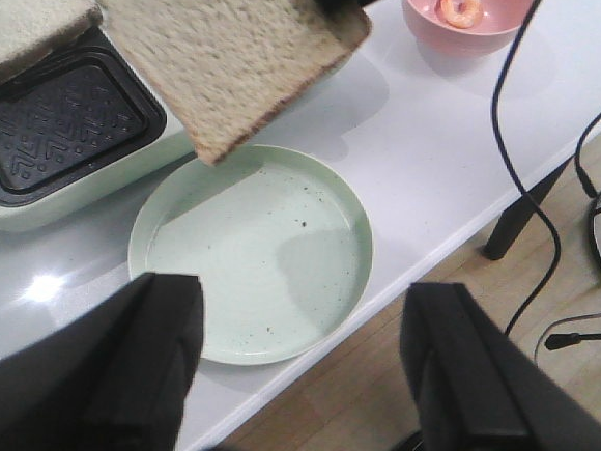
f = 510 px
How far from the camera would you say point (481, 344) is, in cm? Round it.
around 9 centimeters
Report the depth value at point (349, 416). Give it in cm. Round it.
around 109 centimeters
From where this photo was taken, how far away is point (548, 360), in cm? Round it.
around 115 centimeters
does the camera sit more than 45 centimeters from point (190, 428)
no
